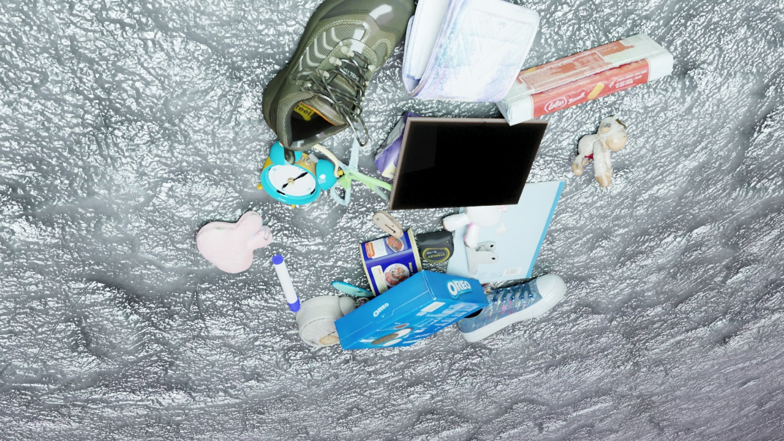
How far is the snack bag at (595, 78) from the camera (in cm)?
74.9
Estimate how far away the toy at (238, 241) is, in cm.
85.3
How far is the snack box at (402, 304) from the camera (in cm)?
100.7
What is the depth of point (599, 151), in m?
0.834
